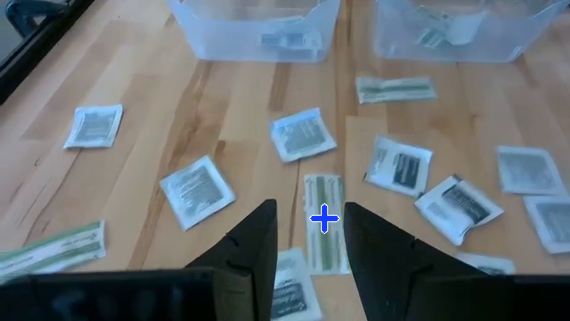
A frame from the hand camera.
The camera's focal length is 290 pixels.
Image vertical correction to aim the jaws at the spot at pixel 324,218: Down.
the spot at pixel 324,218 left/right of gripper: Right.
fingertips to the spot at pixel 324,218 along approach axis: 122mm.
